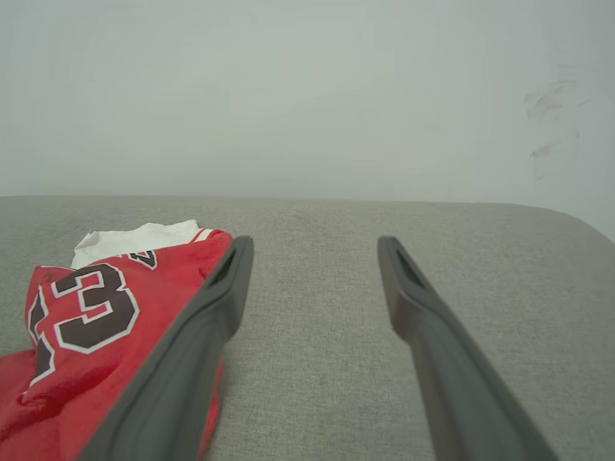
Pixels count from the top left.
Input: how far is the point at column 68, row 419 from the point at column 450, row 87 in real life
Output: About 62.9 centimeters
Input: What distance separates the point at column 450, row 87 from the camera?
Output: About 52.9 centimeters
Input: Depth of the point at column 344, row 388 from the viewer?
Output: About 21.9 centimeters
